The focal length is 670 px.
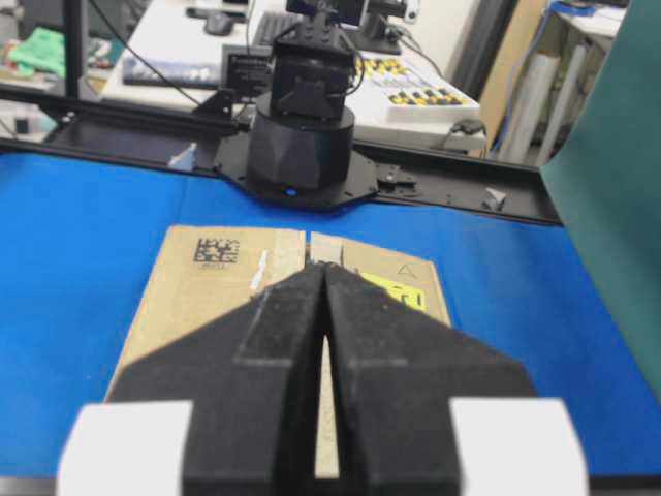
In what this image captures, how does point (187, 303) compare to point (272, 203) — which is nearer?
point (187, 303)

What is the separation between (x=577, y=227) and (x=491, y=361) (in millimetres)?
781

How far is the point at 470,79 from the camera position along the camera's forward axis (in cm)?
227.8

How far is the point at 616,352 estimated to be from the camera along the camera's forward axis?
646 mm

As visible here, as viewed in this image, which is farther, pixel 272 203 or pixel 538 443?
pixel 272 203

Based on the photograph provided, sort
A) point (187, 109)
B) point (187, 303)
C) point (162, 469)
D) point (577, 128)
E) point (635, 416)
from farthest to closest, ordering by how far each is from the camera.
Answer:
point (187, 109) > point (577, 128) > point (635, 416) > point (187, 303) > point (162, 469)

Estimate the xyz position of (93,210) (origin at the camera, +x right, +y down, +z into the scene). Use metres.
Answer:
(-0.245, -0.049, 0.708)

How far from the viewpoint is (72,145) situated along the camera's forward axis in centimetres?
84.7

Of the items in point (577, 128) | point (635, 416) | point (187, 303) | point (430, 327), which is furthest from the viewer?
point (577, 128)

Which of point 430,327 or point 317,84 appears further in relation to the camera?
point 317,84

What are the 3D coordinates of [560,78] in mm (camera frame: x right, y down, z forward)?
(993, -756, 2843)

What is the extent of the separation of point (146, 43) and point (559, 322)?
3.135 feet

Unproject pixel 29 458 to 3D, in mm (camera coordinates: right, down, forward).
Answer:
(-192, 131, 434)

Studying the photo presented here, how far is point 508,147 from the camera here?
2.826m

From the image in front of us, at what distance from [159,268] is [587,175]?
1.922 ft

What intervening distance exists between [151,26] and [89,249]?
2.896 feet

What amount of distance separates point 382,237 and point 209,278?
340mm

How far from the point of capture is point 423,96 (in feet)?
4.212

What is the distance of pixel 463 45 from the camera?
7.464 feet

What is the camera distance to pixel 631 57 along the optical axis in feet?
2.470

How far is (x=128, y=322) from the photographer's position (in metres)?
0.567

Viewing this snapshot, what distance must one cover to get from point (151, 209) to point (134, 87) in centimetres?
44.7

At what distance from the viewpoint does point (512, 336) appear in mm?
642
